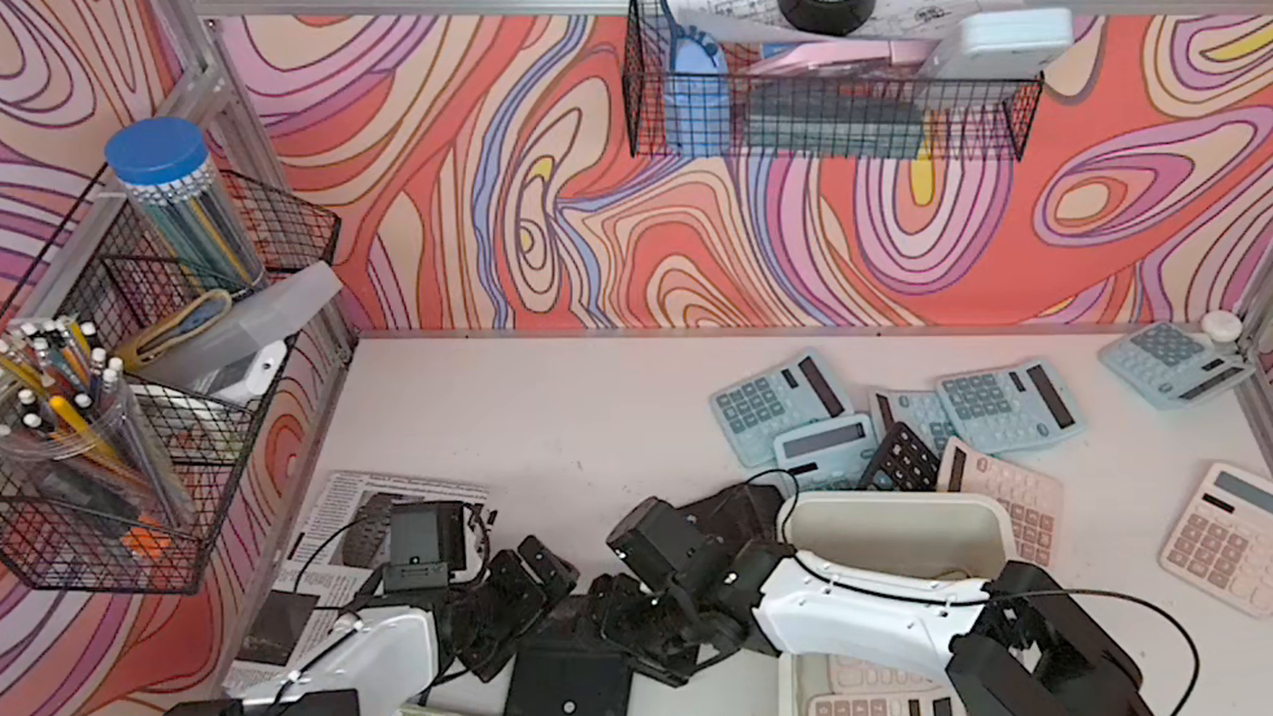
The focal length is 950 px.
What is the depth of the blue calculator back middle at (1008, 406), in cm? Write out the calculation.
Edge pixels: (951, 420), (1066, 392)
True size ≈ 14.6 cm
Apparent size = √((1066 − 951)² + (420 − 392)²) = 118 px
Distance = focal length × true size / apparent size = 950 × 14.6 / 118 = 117.5 cm
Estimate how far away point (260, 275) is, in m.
0.812
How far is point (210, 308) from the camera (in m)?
0.767
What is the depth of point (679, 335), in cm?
126.8
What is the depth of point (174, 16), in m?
0.898
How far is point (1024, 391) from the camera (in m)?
1.134
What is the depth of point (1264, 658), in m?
0.957
